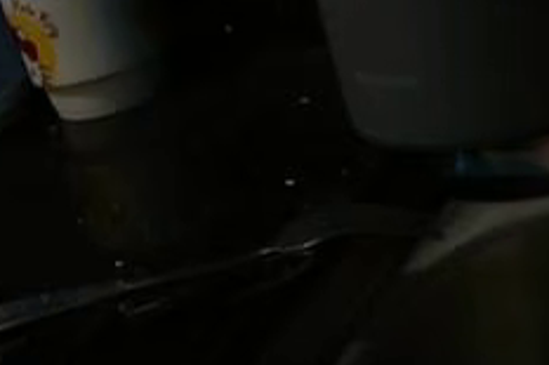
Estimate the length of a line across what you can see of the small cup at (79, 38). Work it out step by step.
Actual size ≈ 7.2 cm
Edge pixels: (24, 54), (153, 17)
Apparent size = √((153 − 24)² + (54 − 17)²) = 134 px
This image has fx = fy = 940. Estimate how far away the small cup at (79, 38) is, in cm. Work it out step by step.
Depth = focal length × actual size / apparent size = 940 × 7.2 / 134 = 50.5 cm
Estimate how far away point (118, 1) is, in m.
0.501
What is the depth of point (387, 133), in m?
0.380
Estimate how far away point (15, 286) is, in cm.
34.8
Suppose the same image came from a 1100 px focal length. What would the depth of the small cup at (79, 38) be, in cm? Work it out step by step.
Depth = focal length × actual size / apparent size = 1100 × 7.2 / 134 = 59.1 cm
